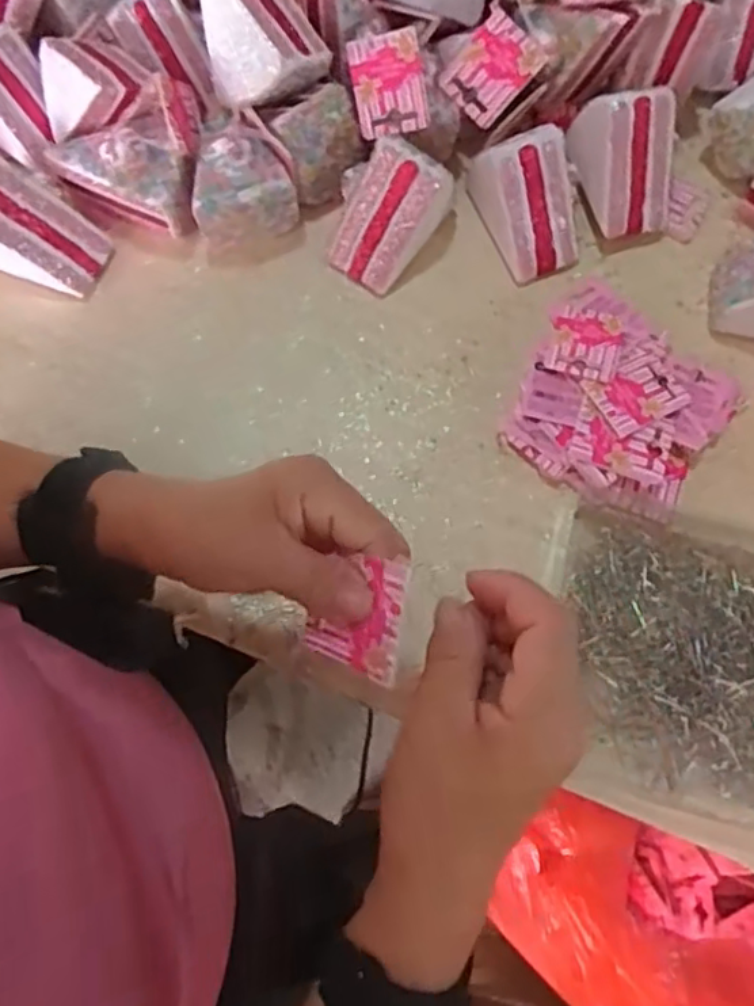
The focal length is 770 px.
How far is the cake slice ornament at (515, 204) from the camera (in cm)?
52.0
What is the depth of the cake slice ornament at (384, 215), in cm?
51.1
